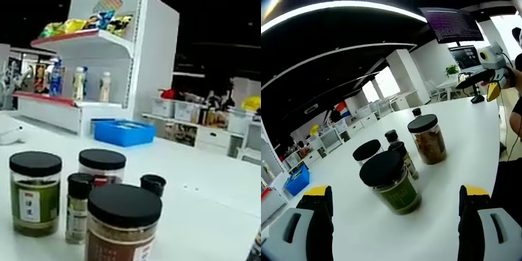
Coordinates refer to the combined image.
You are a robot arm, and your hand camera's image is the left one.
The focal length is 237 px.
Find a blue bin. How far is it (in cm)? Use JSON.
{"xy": [123, 132], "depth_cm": 102.9}
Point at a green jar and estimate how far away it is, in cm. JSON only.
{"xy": [36, 193], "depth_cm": 32.7}
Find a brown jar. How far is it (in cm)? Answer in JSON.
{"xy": [121, 236], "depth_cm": 23.1}
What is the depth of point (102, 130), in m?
1.10
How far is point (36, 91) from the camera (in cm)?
153.1
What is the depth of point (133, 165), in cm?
80.6
